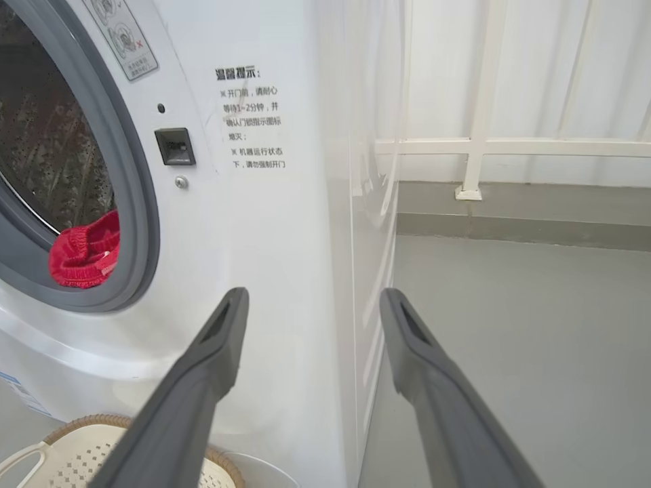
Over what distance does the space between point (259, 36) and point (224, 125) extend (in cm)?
4.2

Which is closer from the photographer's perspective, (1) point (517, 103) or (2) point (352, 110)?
(2) point (352, 110)

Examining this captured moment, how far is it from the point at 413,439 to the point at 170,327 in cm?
39.0

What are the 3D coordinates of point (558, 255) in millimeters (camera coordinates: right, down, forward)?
(577, 30, 854)

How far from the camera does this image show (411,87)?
916 millimetres

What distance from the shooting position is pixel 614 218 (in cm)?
90.1

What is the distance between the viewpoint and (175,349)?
0.305 metres

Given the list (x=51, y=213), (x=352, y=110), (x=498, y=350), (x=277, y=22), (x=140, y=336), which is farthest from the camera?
(x=498, y=350)

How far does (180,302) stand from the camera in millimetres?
265

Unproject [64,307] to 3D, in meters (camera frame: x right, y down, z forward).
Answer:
(-0.283, 0.069, 0.332)

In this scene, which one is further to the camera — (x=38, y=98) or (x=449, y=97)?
(x=449, y=97)

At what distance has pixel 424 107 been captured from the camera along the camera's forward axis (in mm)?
940

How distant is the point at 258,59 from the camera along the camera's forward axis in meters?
0.134

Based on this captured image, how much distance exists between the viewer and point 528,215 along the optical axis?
3.058ft

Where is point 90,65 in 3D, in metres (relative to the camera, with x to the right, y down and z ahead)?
(-0.133, -0.101, 0.172)

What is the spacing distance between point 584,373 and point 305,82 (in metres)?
0.677

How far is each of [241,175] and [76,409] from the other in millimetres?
496

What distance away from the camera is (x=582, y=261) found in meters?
0.828

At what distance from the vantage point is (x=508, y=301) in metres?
0.726

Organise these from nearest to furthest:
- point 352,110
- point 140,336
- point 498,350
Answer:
point 352,110 → point 140,336 → point 498,350

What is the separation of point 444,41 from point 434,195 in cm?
40.9
